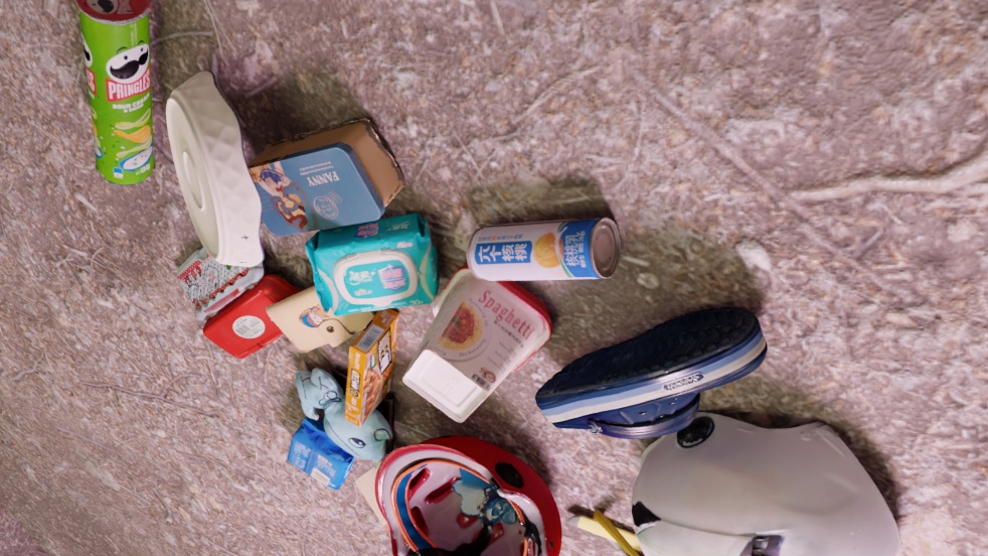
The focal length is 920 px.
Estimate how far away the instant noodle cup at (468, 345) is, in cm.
93.4
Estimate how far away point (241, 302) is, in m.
1.159
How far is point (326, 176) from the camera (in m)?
0.900
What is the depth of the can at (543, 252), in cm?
84.2
